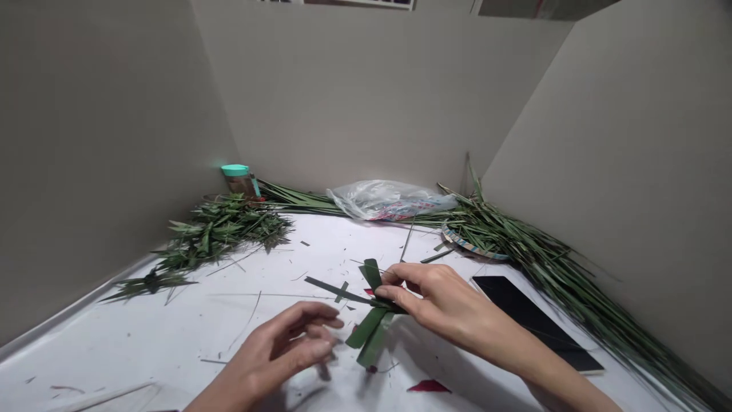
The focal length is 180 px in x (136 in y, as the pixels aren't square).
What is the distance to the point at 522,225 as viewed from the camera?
43.1cm

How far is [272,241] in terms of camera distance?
421mm

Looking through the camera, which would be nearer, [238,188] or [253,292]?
[253,292]

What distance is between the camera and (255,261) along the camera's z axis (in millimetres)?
377

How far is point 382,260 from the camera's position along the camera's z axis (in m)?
0.39

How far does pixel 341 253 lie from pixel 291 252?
11.4cm

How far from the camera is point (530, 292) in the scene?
34.1cm

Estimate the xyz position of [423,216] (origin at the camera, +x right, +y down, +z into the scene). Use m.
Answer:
(0.203, 0.046, 0.555)

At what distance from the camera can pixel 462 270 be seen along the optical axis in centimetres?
38.5

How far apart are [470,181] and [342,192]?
1.431 ft

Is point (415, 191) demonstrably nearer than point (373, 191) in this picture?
No

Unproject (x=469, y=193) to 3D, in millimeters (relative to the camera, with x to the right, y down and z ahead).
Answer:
(389, -57, 624)

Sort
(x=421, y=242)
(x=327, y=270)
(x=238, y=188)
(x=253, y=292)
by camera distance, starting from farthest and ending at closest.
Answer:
(x=238, y=188) → (x=421, y=242) → (x=327, y=270) → (x=253, y=292)

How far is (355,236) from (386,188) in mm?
192

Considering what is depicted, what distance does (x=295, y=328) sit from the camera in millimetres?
203

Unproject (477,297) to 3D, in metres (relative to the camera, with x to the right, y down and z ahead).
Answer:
(0.101, 0.102, 0.150)

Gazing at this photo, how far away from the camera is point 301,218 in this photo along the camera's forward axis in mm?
549

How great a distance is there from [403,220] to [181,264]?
1.712 ft

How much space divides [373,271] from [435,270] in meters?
0.07

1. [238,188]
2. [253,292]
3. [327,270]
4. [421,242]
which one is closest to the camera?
[253,292]

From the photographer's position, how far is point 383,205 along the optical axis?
1.788 feet

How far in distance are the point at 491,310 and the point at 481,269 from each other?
0.30 metres

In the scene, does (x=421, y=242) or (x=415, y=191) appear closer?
(x=421, y=242)
